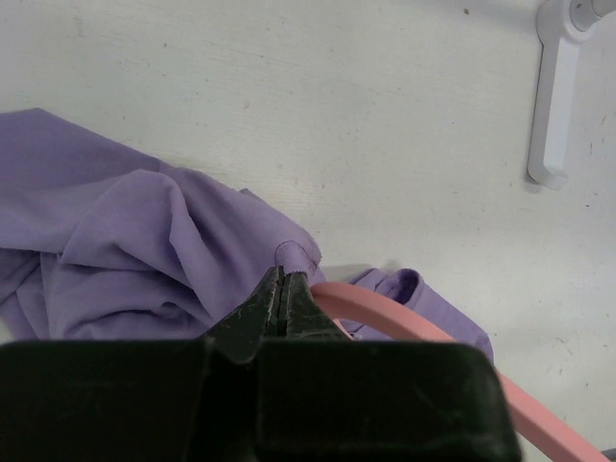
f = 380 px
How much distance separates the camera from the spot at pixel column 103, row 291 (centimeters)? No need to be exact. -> 20
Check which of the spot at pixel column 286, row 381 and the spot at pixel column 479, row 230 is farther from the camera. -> spot at pixel column 479, row 230
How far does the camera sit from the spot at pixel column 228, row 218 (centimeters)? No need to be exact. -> 21
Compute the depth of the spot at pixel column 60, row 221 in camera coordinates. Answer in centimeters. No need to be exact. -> 21
